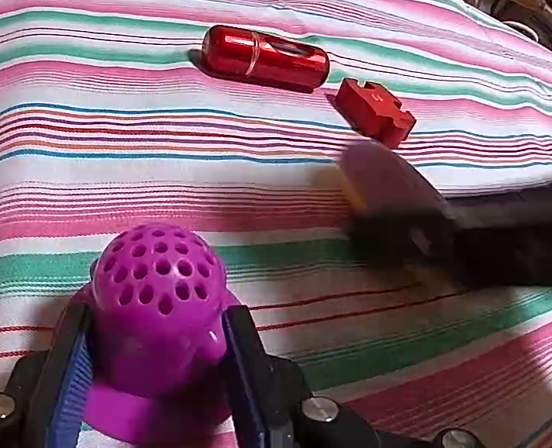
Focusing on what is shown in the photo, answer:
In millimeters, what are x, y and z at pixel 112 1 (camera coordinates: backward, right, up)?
(-271, -101, 145)

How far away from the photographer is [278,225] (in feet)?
0.585

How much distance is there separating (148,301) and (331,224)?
11.0cm

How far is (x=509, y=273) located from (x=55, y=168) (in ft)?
0.487

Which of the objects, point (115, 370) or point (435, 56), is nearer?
point (115, 370)

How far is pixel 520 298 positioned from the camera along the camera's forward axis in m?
0.202

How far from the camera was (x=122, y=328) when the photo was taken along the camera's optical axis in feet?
0.297

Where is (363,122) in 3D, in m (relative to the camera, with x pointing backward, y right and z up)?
(-0.255, 0.049, 0.054)

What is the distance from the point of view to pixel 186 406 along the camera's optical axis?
0.363ft

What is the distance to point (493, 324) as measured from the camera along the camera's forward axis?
0.183 m

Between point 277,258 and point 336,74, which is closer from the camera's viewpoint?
point 277,258

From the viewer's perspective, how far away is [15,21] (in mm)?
225

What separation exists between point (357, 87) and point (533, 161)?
0.536 ft

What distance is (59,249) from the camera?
0.445 ft

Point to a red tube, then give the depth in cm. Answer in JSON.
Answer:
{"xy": [266, 58], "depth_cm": 24.0}

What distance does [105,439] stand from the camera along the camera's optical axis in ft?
0.340

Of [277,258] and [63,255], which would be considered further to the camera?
[277,258]

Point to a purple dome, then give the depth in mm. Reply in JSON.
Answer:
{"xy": [157, 308], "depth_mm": 90}

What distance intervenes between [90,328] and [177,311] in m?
0.023
